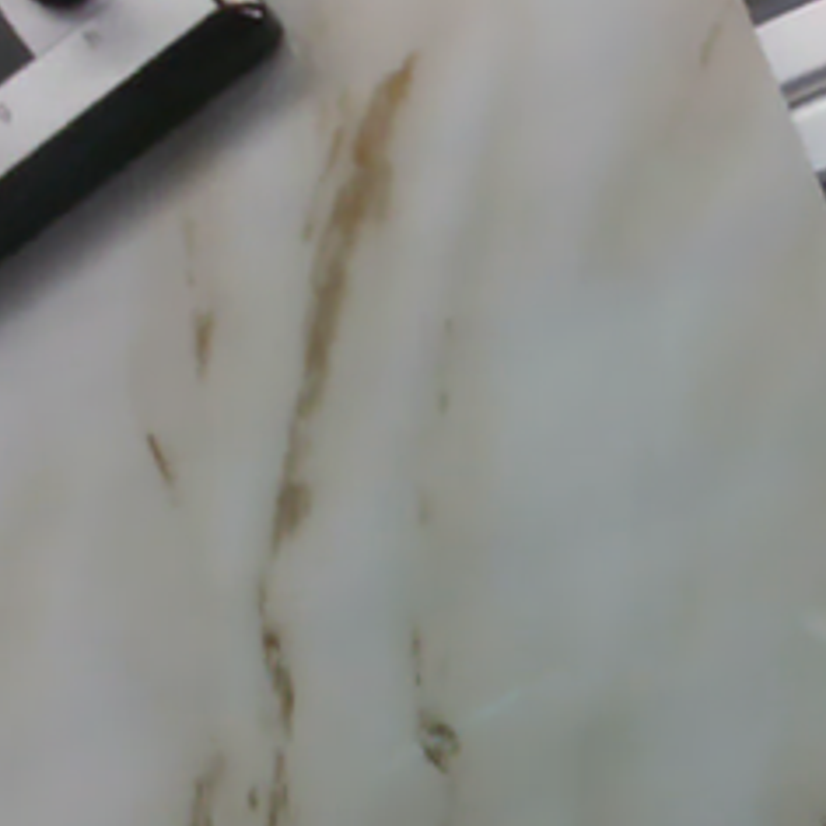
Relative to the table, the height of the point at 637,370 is 0.00 m.
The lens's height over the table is 0.30 m.
